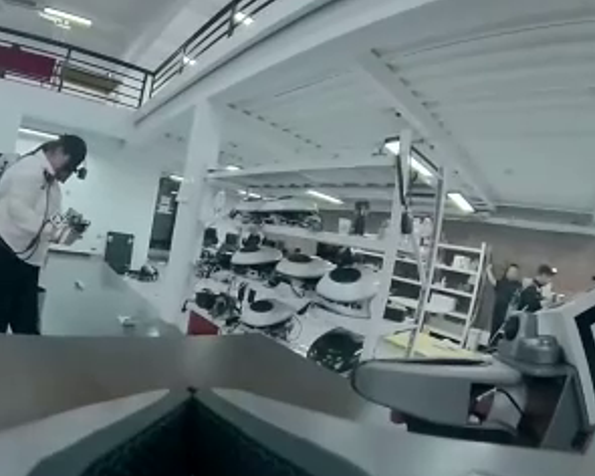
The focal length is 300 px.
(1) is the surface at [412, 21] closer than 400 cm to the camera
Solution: Yes.
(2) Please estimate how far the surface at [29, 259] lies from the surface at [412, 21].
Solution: It comes to 248 cm.
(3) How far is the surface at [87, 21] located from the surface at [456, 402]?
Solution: Close to 862 cm.
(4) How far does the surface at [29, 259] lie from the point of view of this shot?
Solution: Roughly 116 cm.
